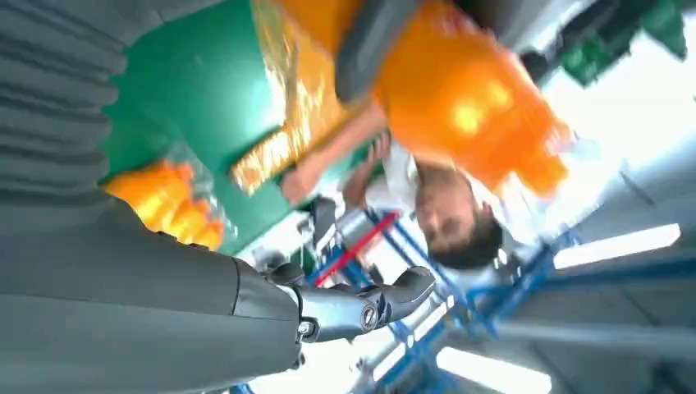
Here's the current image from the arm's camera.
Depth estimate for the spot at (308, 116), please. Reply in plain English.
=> In this image, the depth of the spot at (308, 116) is roughly 23.0 in.
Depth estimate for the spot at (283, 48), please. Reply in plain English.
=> In this image, the depth of the spot at (283, 48) is roughly 15.8 in.
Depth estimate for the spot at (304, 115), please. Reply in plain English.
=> In this image, the depth of the spot at (304, 115) is roughly 22.5 in.
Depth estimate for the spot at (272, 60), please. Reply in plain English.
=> In this image, the depth of the spot at (272, 60) is roughly 16.3 in.
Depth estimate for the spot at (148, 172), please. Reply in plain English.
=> In this image, the depth of the spot at (148, 172) is roughly 15.1 in.
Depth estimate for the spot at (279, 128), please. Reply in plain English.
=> In this image, the depth of the spot at (279, 128) is roughly 22.3 in.
